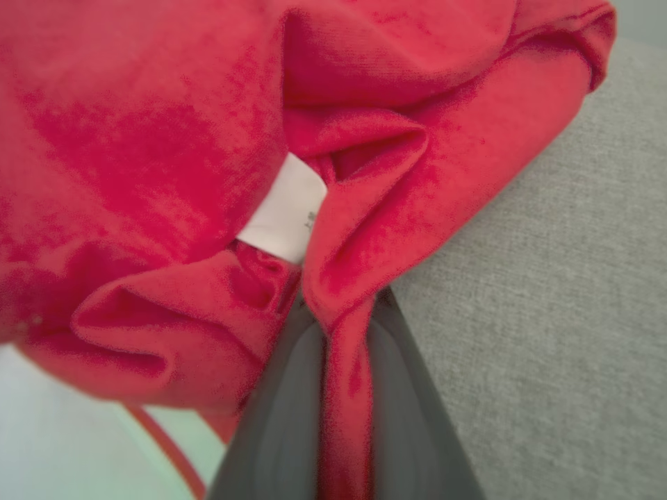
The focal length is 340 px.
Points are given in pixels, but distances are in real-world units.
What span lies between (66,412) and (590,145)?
206mm

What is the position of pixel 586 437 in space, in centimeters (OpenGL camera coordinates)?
(6.3, -4.7, -8.4)

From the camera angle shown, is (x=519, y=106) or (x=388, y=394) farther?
(x=519, y=106)

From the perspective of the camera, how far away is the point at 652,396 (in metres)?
0.088

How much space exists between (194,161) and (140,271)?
3.2 cm

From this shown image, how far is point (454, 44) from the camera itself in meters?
0.091

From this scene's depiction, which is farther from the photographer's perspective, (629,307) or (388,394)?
(629,307)

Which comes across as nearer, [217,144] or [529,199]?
[217,144]

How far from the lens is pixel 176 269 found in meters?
0.085

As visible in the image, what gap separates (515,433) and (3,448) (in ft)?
0.430

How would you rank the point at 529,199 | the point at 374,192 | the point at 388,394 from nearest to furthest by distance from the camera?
the point at 388,394 → the point at 374,192 → the point at 529,199

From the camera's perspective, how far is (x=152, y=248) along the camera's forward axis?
0.289 ft

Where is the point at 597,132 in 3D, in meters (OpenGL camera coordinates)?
(0.117, 0.052, -0.145)

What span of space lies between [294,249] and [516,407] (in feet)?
0.235

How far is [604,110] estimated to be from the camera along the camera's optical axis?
15.4 centimetres

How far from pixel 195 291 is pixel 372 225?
47 mm

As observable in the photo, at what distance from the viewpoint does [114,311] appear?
8.4 centimetres

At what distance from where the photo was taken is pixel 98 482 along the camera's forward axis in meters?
0.081

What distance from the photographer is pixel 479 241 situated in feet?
0.377

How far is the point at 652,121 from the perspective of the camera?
0.150 meters

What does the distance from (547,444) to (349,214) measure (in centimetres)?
7.5

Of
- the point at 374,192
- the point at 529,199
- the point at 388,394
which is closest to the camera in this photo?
the point at 388,394

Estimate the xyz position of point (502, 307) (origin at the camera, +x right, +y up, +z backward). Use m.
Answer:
(0.051, -0.017, -0.102)
